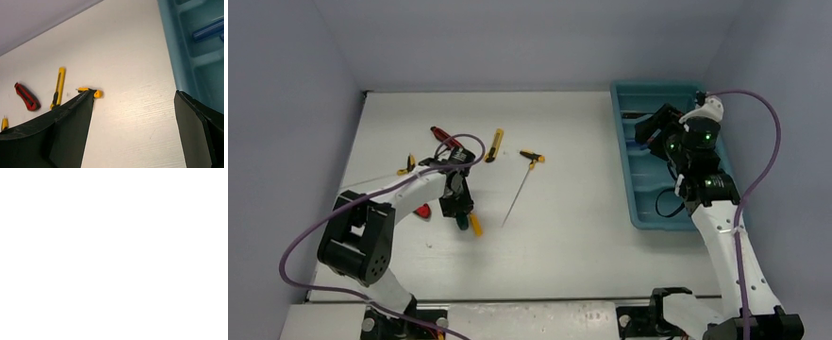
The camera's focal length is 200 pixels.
From the viewpoint of this photo, the teal tray at (165, 17) is 36.8 cm away.
The left/right gap between the gripper fingers and the teal tray at (165, 17) measures 5.8 cm to the right.
